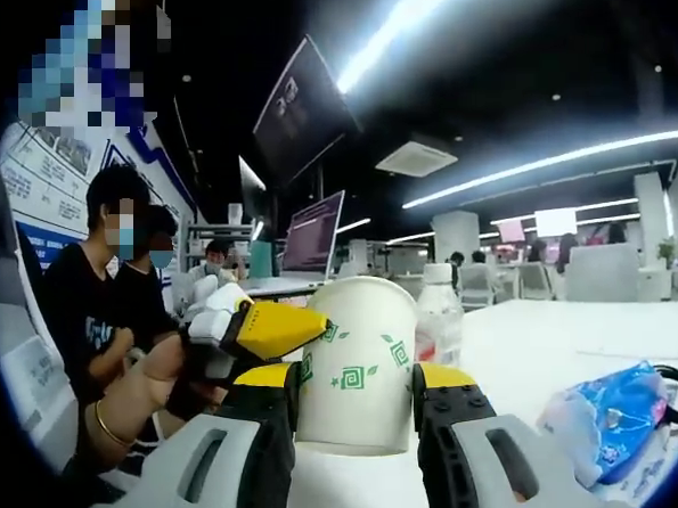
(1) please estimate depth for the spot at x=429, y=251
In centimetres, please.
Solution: 500 cm.
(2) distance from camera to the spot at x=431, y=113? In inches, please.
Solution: 98 in.
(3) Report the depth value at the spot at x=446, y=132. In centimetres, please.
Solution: 284 cm.
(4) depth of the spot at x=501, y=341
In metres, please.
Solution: 0.43 m.
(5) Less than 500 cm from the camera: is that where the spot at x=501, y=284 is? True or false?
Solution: True.
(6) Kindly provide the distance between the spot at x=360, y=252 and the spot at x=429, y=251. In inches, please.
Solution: 60 in.
